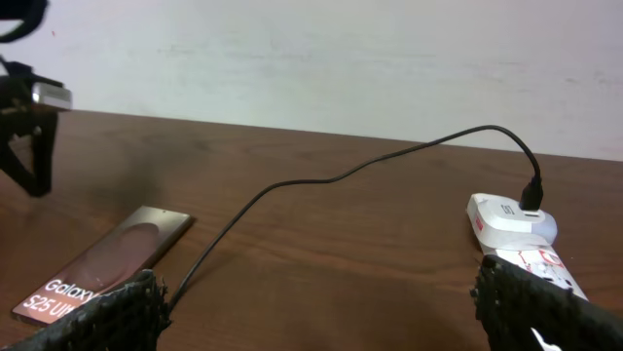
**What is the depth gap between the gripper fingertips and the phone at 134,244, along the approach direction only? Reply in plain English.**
The approach-axis offset between the TCP and the phone at 134,244 is 21 centimetres.

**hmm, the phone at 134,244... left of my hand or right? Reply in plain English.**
In this image, the phone at 134,244 sits on the gripper's left.

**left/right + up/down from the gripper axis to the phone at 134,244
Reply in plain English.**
The alignment correction needed for the phone at 134,244 in the gripper's frame is 19 centimetres to the left and 14 centimetres down.

